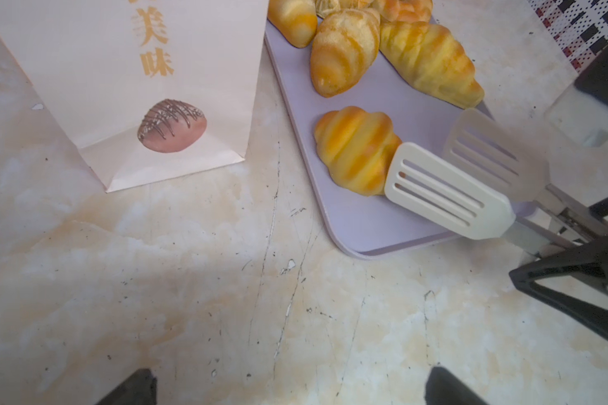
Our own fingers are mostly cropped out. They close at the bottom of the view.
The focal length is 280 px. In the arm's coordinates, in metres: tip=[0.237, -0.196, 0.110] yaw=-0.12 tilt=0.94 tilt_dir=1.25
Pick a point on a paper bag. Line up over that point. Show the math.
Paper bag: pixel (128, 67)
Spot straight below the gripper: (246, 380)
Offset right in the image ≈ -0.078 m
Offset up in the image ≈ 0.128 m
Image right, in the arm's axes = (cos(yaw), sin(yaw)) = (cos(-0.12), sin(-0.12)) = (0.993, -0.120)
Image up, in the arm's axes = (-sin(yaw), cos(yaw)) = (0.120, 0.993)
Move = offset right * image right + offset up * image up = -0.078 * (0.993, -0.120) + 0.128 * (0.120, 0.993) = (-0.062, 0.136) m
New position = tip + move = (0.237, -0.196) + (-0.062, 0.136) = (0.175, -0.060) m
Distance to move = sqrt((-0.062)^2 + 0.136^2) = 0.149 m
Already lined up (within 0.02 m)? 0.149 >= 0.02, so no
